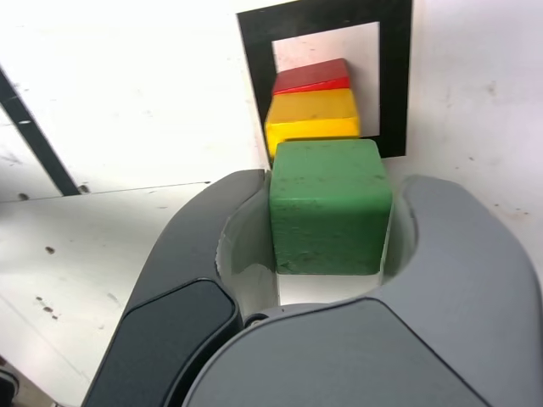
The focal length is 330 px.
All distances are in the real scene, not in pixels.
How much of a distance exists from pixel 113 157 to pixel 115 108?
0.04 metres

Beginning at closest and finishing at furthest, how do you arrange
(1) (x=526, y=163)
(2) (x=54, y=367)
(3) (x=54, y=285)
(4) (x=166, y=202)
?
1. (1) (x=526, y=163)
2. (4) (x=166, y=202)
3. (3) (x=54, y=285)
4. (2) (x=54, y=367)

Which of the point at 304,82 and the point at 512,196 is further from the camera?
the point at 512,196

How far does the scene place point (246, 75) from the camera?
211 millimetres

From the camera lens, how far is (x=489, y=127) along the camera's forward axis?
0.700 feet

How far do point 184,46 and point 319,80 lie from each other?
9.1cm

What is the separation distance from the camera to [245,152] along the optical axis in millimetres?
244

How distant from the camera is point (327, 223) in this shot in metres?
0.11

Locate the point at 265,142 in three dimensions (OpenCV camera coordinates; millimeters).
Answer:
(-3, -44, 239)

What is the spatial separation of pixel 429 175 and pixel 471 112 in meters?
0.05

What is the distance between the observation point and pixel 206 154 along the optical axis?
250mm

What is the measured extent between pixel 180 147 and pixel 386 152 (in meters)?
0.15

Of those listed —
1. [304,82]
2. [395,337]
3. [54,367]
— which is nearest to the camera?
[395,337]

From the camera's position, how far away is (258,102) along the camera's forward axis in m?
0.22

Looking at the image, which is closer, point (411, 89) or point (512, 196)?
point (411, 89)

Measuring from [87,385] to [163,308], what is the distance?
59.8 cm

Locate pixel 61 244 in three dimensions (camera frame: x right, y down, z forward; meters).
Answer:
(-0.208, 0.041, 0.330)

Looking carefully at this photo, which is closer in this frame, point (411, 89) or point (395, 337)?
point (395, 337)

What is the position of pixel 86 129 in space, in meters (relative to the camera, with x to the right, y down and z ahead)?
(-0.137, -0.056, 0.248)

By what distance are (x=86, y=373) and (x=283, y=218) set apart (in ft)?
1.80

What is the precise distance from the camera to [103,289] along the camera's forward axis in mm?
367

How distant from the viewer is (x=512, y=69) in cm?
19.2

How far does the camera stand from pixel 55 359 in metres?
0.49
